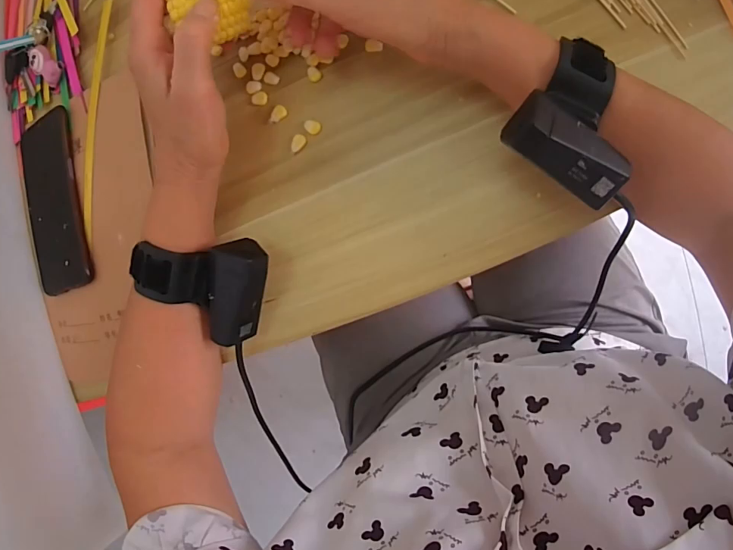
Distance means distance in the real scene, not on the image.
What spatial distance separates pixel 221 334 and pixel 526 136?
0.220 meters

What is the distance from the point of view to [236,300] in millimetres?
280

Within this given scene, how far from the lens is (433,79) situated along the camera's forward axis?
291 millimetres

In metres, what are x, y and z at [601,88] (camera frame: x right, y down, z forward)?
(0.128, -0.096, 0.212)

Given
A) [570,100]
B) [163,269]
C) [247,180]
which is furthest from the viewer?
[247,180]

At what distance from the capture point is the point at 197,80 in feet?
0.709

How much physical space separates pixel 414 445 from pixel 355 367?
0.217 metres

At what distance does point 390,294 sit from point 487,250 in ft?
0.237

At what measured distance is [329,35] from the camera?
0.871 feet

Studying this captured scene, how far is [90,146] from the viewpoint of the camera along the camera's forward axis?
1.079 feet

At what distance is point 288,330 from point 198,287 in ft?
0.259

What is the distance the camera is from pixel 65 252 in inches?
13.21

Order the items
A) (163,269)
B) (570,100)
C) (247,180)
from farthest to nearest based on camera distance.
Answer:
1. (247,180)
2. (163,269)
3. (570,100)

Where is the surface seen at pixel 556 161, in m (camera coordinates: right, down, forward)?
(0.093, -0.053, 0.208)

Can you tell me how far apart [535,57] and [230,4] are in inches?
6.81

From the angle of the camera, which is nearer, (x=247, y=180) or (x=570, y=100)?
(x=570, y=100)

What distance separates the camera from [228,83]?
0.314 meters

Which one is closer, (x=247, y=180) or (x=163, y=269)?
(x=163, y=269)

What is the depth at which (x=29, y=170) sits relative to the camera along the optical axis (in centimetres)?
34.1

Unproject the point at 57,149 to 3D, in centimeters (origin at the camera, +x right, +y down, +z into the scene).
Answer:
(-26.9, -9.9, 32.7)

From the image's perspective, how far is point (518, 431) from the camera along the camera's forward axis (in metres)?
0.262

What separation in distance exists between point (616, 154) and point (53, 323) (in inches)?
18.05
